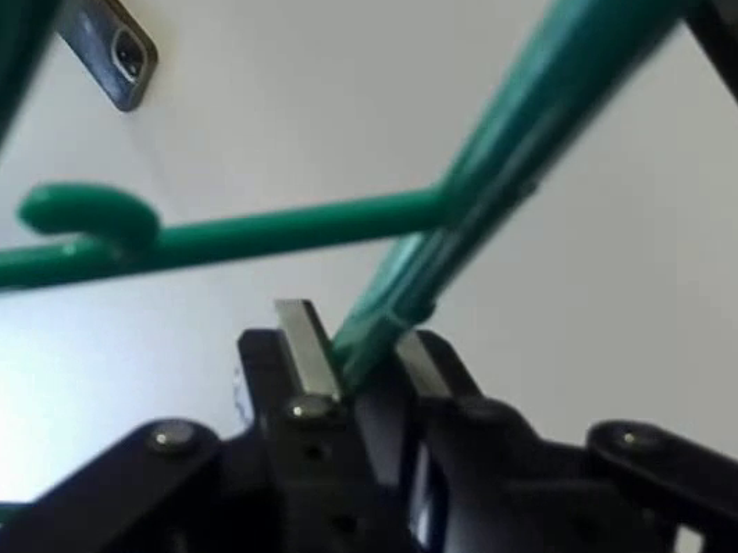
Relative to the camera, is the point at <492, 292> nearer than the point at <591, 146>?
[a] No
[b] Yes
a

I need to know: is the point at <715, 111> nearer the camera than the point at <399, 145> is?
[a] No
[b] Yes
b

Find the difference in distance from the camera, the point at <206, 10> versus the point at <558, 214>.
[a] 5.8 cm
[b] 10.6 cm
b

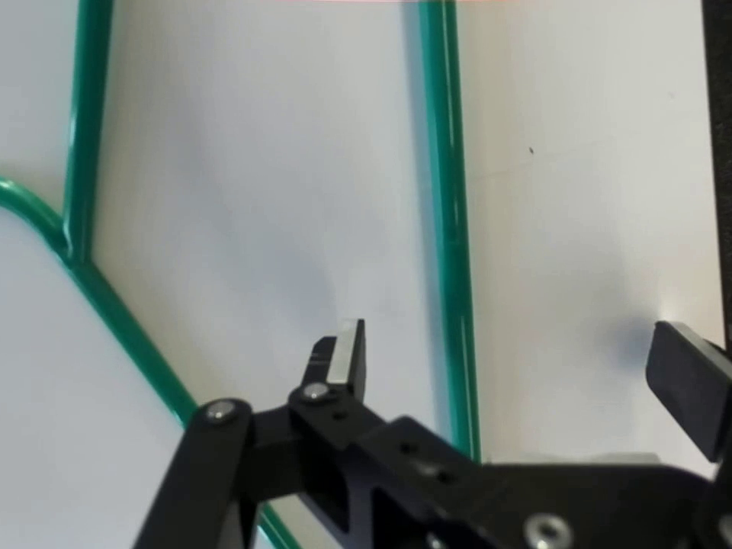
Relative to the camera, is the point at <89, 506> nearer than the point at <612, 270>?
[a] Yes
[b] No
b

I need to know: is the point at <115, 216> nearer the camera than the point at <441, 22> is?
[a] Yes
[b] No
b

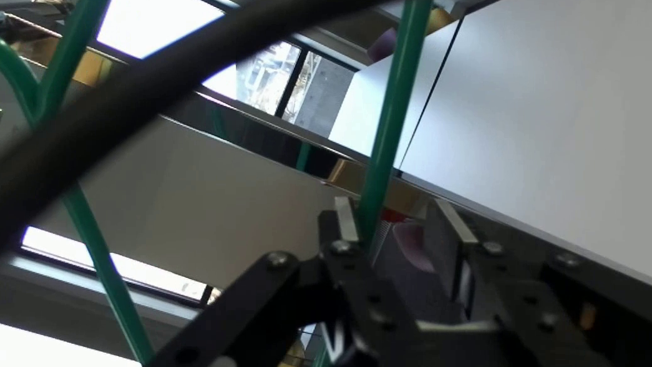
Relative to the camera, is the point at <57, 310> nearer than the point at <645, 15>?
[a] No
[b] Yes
a

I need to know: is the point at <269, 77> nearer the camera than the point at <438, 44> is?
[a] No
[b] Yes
a

